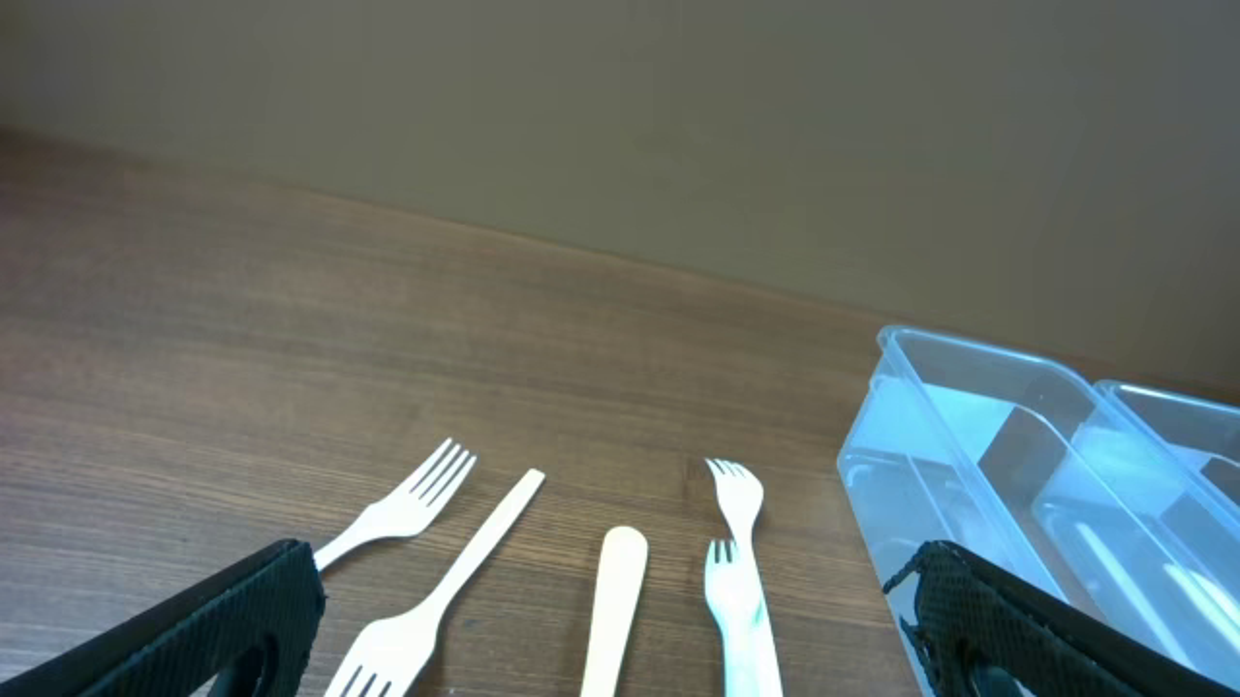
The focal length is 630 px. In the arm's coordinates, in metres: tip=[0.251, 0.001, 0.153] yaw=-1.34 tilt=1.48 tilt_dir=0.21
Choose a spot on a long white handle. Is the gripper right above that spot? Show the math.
Long white handle: at (500, 519)
Going straight down, the gripper lands: below the image
Gap right in the image ~ -0.021 m
Gap up in the image ~ 0.158 m
Image right, in the arm's axes = (cos(yaw), sin(yaw)) = (cos(-1.34), sin(-1.34)) = (0.229, -0.973)
Image up, in the arm's axes = (-sin(yaw), cos(yaw)) = (0.973, 0.229)
Move = gap right * image right + gap up * image up = -0.021 * (0.229, -0.973) + 0.158 * (0.973, 0.229) = (0.149, 0.057) m
Goal = tip + move = (0.251, 0.001) + (0.149, 0.057) = (0.400, 0.058) m
Distance to move = sqrt(0.149**2 + 0.057**2) = 0.160 m
Lined up (within 0.02 m)? 0.160 >= 0.02, so no
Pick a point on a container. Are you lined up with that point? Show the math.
Container: at (1000, 463)
Going straight down, the gripper lands: below the image
Gap right in the image ~ 0.292 m
Gap up in the image ~ 0.250 m
Image right, in the arm's axes = (cos(yaw), sin(yaw)) = (cos(-1.34), sin(-1.34)) = (0.229, -0.973)
Image up, in the arm's axes = (-sin(yaw), cos(yaw)) = (0.973, 0.229)
Move = gap right * image right + gap up * image up = 0.292 * (0.229, -0.973) + 0.250 * (0.973, 0.229) = (0.310, -0.227) m
Goal = tip + move = (0.251, 0.001) + (0.310, -0.227) = (0.561, -0.226) m
Distance to move = sqrt(0.310**2 + (-0.227)**2) = 0.384 m
Lined up (within 0.02 m)? 0.384 >= 0.02, so no
